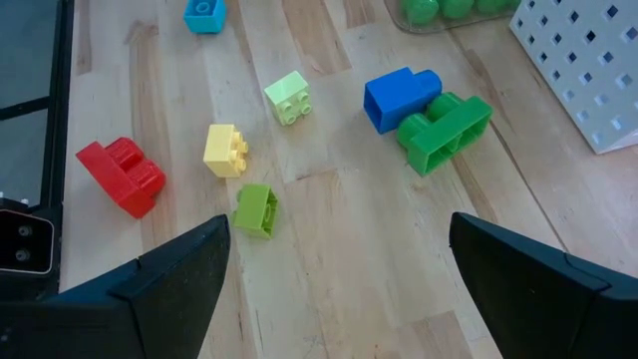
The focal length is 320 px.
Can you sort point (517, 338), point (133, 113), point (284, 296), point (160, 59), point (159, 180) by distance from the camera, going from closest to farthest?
point (517, 338), point (284, 296), point (159, 180), point (133, 113), point (160, 59)

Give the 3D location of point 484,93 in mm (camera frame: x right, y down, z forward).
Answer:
(143, -72, 277)

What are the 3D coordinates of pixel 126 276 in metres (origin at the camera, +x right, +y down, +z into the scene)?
(-0.039, 0.020, 0.065)

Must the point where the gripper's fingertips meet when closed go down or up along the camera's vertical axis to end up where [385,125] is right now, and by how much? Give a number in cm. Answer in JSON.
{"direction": "up", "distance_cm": 6.0}

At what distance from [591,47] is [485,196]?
12.5cm

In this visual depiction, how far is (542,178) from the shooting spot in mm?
243

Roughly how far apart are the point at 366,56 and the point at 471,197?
15.9cm

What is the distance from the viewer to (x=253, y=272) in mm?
236

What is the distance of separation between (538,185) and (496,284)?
0.198 meters

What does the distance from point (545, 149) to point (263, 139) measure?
0.745 feet

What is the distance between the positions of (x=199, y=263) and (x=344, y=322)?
6.39 inches

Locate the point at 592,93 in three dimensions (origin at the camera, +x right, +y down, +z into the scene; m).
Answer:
(0.199, -0.061, 0.233)

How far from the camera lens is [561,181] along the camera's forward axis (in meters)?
0.241

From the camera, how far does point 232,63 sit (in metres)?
0.317

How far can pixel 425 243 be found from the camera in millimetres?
233

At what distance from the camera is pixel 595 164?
0.798ft

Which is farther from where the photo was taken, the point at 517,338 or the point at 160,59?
the point at 160,59

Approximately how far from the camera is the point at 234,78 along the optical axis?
1.016 feet

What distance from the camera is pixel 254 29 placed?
0.332 metres

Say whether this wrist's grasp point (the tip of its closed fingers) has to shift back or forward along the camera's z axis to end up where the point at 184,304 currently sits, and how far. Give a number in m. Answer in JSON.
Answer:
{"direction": "back", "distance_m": 0.033}

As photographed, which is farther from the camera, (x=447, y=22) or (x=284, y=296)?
(x=447, y=22)

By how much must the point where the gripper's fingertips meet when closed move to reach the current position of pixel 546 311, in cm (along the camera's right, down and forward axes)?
(3.8, 1.0, -4.1)

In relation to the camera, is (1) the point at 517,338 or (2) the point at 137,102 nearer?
(1) the point at 517,338

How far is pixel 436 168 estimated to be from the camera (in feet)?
0.835

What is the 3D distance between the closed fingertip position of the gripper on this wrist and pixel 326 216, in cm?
13.9

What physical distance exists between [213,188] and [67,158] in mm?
147

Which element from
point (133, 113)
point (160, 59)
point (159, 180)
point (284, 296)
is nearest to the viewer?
point (284, 296)
